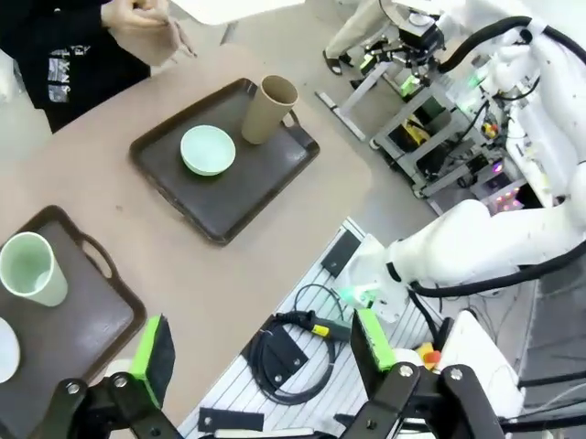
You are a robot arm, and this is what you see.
Could you estimate how far pixel x=97, y=90 is from the camera, in inches? Just the number.
Answer: 27.7
Seen from the camera, which is farther off, pixel x=382, y=158 or pixel x=235, y=16?
Answer: pixel x=382, y=158
How far does pixel x=94, y=120 sit from pixel x=562, y=159, in inches? Just the number.
Answer: 94.4
How much distance separates the camera from pixel x=172, y=186, in inches? Just the number.
Answer: 25.6
Between pixel x=562, y=159 and pixel x=450, y=261, which is at greater depth?
Answer: pixel x=562, y=159
Quick one: depth of pixel x=94, y=120, in inches? Just the number.
Answer: 24.7
How far apart, point to point, are pixel x=97, y=90 and pixel x=450, y=261, in inches? Just the number.
Answer: 36.2
